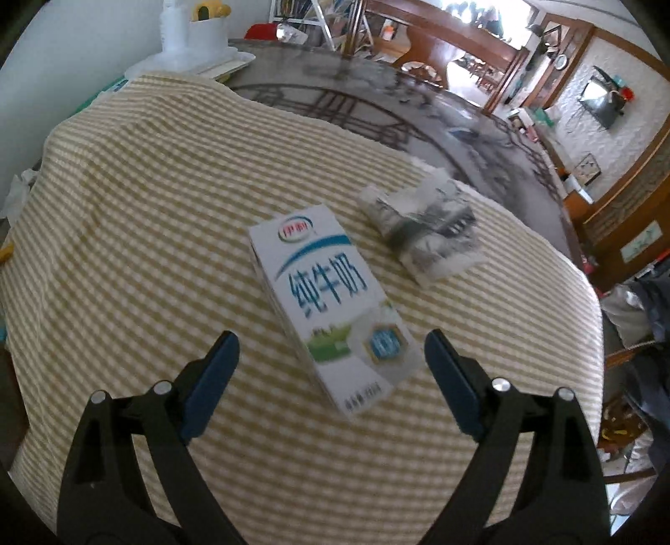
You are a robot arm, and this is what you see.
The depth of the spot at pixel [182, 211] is 172 millimetres.
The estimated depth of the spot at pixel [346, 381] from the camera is 107 millimetres.
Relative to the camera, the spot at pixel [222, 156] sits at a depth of 204 millimetres.
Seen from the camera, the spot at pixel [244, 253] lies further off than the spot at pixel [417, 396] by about 23 millimetres.
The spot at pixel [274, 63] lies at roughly 338 millimetres from the camera.
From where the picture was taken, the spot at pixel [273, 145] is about 222 millimetres away.
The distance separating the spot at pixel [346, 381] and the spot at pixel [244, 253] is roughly 107 millimetres.
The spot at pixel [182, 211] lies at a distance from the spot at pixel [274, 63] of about 348 millimetres.
